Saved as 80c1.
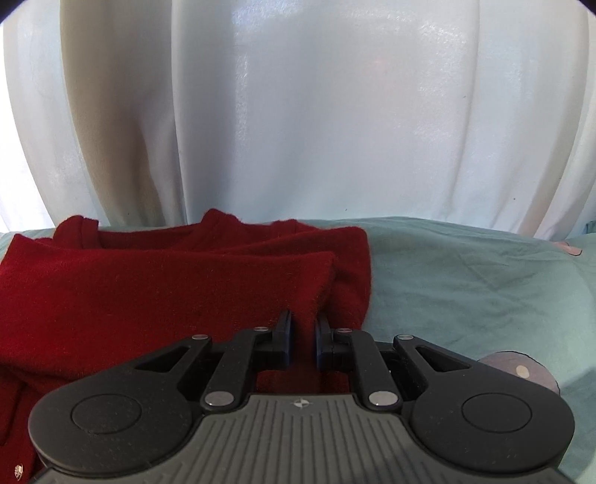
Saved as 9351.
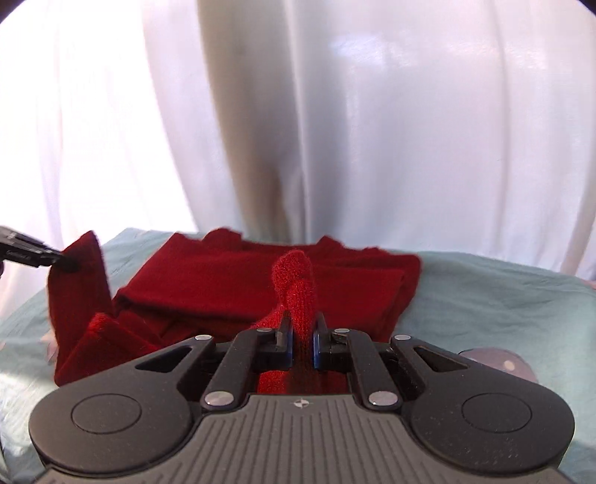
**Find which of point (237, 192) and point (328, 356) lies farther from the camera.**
Looks like point (237, 192).

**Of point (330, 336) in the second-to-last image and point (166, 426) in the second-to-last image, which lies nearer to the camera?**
Point (166, 426) in the second-to-last image is nearer.

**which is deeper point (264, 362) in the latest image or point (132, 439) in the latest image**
The more distant is point (264, 362) in the latest image.

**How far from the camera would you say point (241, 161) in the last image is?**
Estimated at 45 centimetres.

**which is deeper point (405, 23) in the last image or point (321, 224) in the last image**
Point (321, 224) in the last image, I'd say.

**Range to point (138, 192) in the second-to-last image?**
Depth: 28 centimetres.

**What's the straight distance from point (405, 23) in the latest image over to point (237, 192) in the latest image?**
About 40 centimetres apart.

